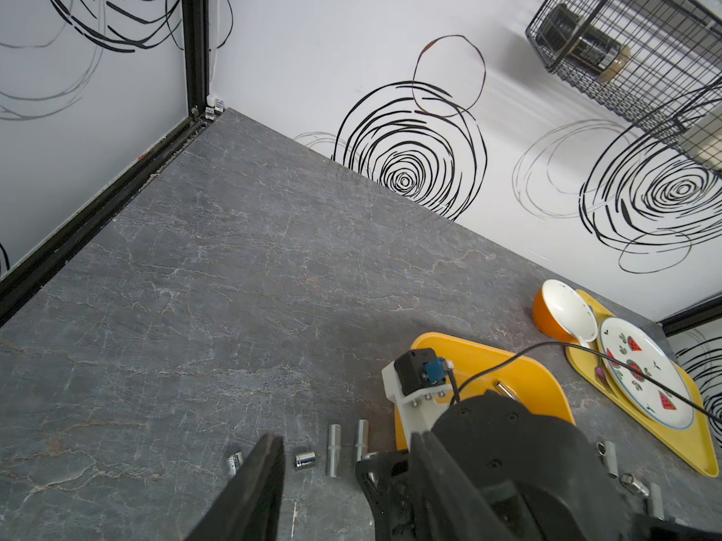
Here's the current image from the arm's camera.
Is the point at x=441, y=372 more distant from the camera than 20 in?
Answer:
no
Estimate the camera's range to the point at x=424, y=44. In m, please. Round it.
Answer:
0.50 m
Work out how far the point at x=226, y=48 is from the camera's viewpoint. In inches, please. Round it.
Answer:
21 in
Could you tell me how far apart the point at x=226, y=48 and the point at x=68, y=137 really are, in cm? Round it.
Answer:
31 cm
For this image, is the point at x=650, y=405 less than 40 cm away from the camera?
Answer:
no
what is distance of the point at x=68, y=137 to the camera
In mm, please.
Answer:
356 mm
